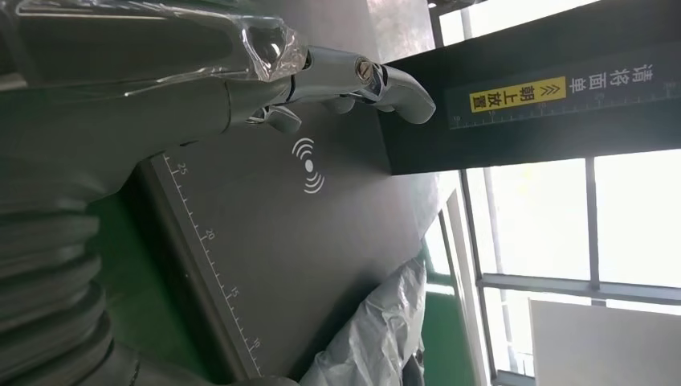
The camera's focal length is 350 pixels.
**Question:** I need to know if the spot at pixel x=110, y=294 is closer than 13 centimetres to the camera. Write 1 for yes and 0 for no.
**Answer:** 0

